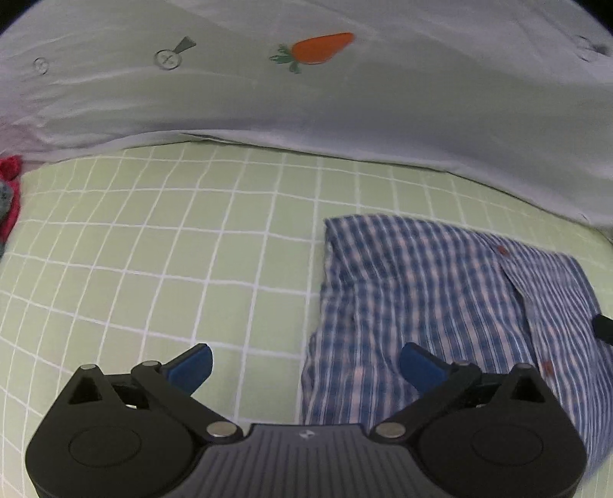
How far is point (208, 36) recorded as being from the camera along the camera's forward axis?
0.167 meters

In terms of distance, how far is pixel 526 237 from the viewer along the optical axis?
0.295 m

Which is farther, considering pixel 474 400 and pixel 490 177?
pixel 490 177

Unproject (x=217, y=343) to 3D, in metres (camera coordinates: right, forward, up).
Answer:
(-0.065, 0.209, -0.051)

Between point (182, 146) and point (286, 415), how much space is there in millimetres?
319

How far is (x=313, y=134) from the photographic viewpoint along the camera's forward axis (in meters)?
0.281

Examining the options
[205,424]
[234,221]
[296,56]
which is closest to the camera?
[205,424]

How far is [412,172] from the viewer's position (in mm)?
320

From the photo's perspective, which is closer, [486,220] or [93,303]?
[93,303]

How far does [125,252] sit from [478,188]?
0.421 meters

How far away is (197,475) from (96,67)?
324mm

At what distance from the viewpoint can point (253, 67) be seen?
7.98 inches

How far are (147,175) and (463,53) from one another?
347mm

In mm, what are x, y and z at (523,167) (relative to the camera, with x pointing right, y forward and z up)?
(268, 260, 133)

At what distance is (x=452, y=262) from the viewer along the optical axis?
231 millimetres

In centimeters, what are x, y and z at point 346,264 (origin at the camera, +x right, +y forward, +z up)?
(3.4, 23.3, 0.9)

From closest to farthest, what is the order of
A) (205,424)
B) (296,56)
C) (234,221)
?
1. (205,424)
2. (296,56)
3. (234,221)

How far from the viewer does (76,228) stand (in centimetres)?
24.9

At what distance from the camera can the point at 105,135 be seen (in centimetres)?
26.2

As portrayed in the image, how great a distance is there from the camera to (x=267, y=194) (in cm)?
28.6

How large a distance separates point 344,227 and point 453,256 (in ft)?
0.336

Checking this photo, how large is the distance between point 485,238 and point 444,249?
0.060 metres

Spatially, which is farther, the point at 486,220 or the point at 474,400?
the point at 486,220
